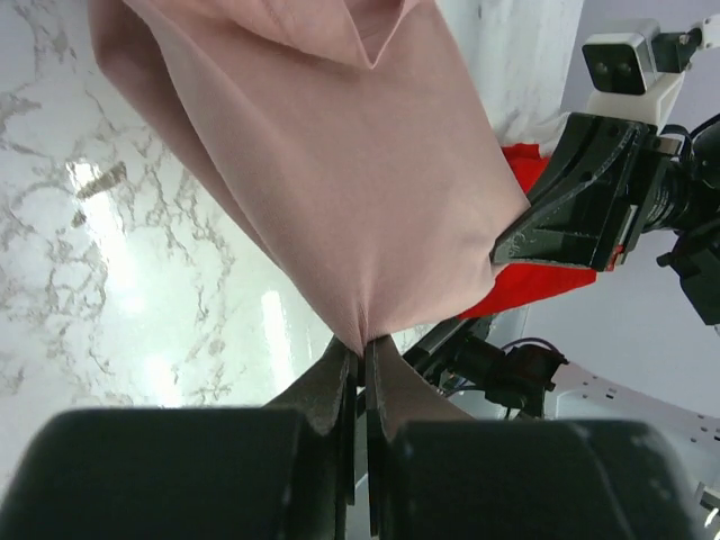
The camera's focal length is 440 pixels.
Work out whether pixel column 320, row 89 or pixel column 663, row 259 is the more distant one.
Answer:
Pixel column 663, row 259
Tell me how far into the scene pixel column 26, row 459 sits, measured from the camera. A rough figure will do. Write numbers in words.
Answer:
Three centimetres
If you measured straight from pixel column 663, row 259 to pixel column 146, row 203 with a ruler, what would you get? A rough figure will do. Write numbers in words.
Answer:
Thirty-seven centimetres
